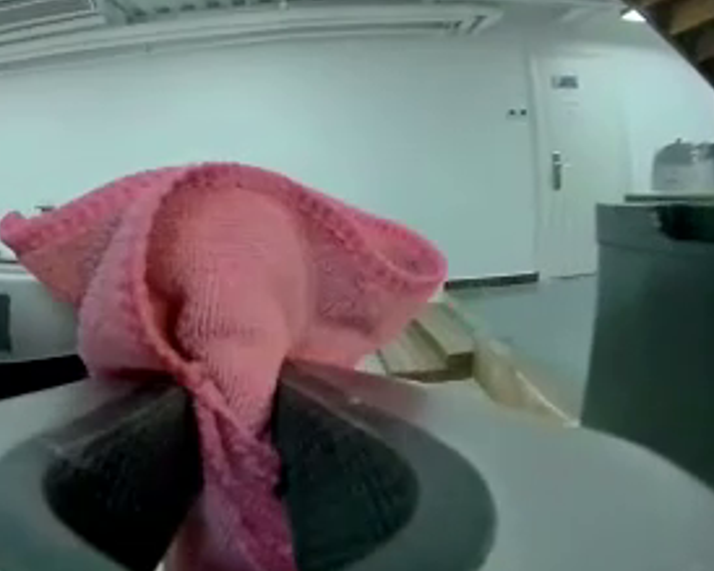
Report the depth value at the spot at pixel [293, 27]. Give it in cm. approx. 263.1cm
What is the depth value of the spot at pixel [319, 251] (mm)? approx. 116mm
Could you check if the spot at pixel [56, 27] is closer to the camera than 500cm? yep
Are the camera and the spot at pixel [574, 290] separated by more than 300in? nope
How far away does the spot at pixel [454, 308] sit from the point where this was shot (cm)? approx. 333.6cm
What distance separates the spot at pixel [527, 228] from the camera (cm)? approx. 361.8cm
